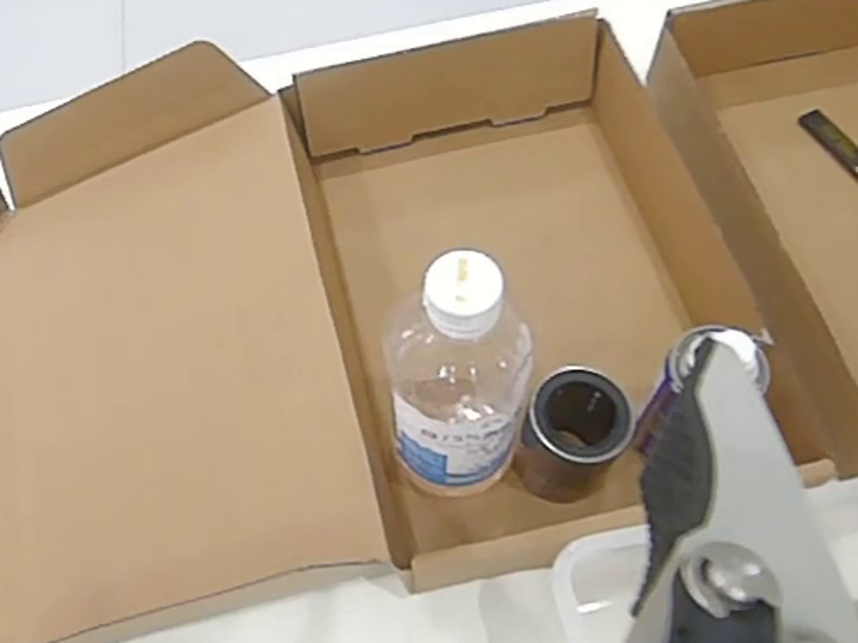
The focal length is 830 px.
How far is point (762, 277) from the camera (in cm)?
47.2
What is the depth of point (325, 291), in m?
0.458
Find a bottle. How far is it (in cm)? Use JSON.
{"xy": [461, 348], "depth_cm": 33.6}
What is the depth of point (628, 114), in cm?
51.9
